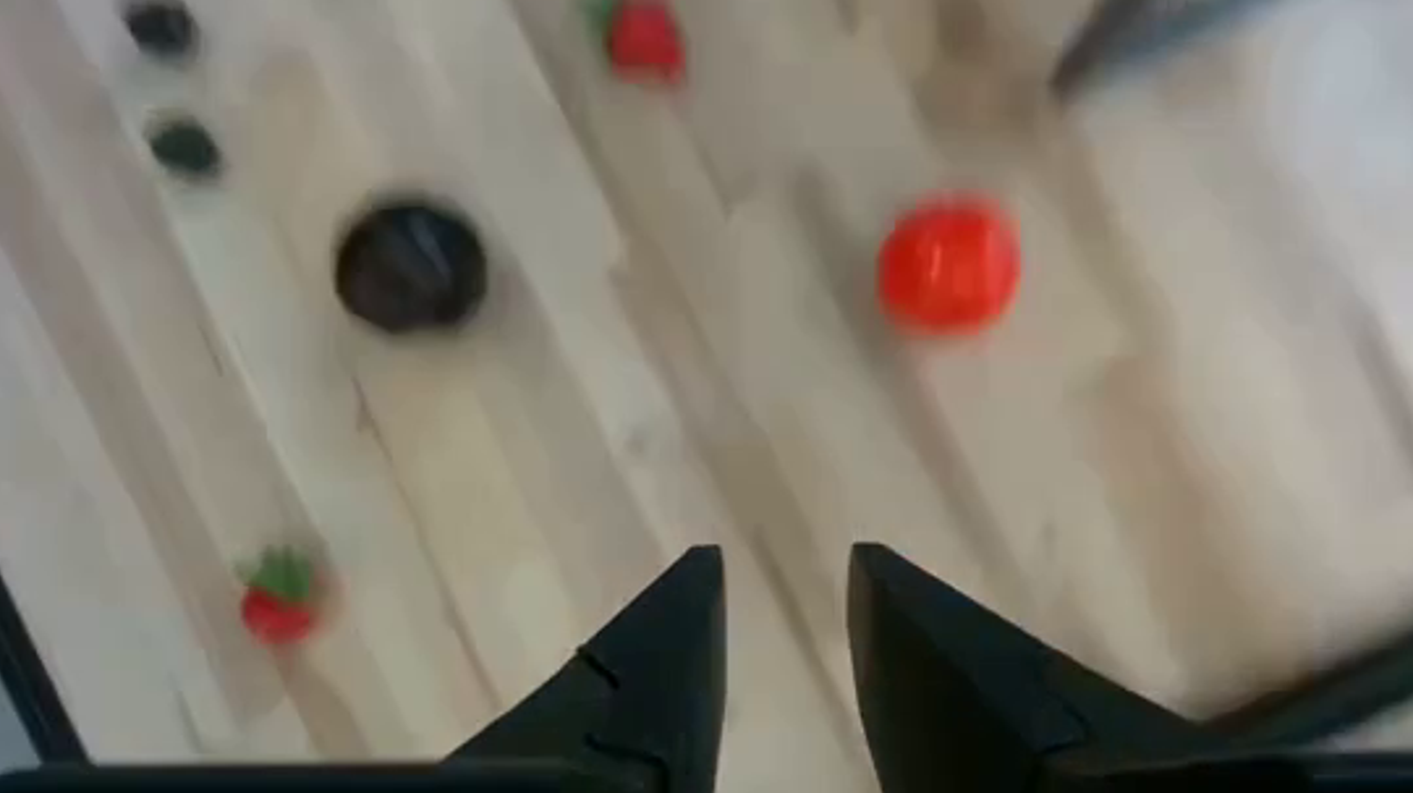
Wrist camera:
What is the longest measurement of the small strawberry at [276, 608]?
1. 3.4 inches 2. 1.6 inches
2.
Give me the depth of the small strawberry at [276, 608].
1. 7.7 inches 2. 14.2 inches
2.
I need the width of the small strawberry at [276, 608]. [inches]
1.1 inches
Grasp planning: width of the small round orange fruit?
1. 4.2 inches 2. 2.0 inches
2.
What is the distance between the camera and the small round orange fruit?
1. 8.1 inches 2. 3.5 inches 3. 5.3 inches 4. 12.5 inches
4.
